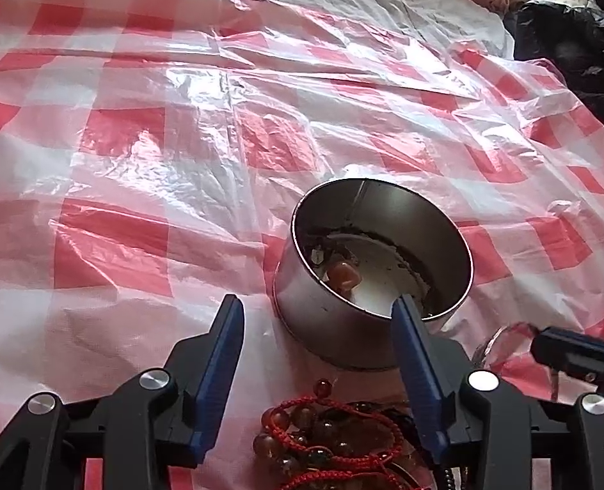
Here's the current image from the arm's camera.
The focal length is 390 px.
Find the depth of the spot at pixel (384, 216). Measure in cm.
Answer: 23.3
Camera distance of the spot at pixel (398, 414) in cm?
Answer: 16.4
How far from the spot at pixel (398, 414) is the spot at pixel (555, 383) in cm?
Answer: 13.0
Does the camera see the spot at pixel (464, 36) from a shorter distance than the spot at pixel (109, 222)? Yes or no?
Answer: No.
